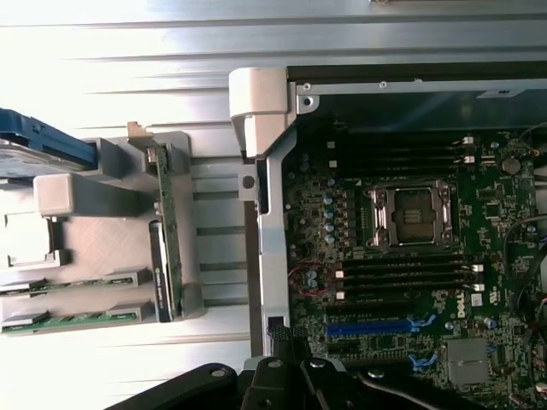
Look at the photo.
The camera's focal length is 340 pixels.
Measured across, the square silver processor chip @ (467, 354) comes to 1.7in.
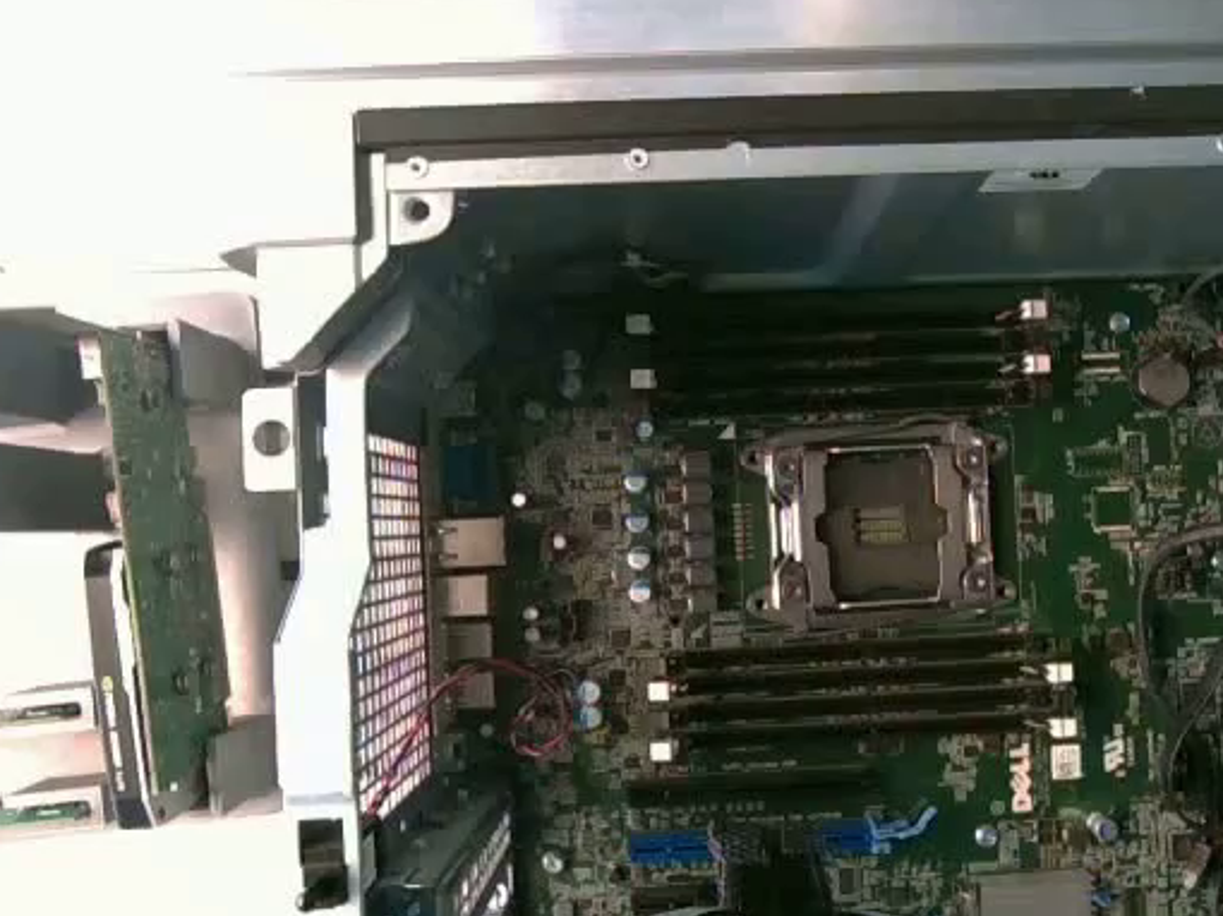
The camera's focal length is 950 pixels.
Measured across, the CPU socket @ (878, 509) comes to 3.3in.
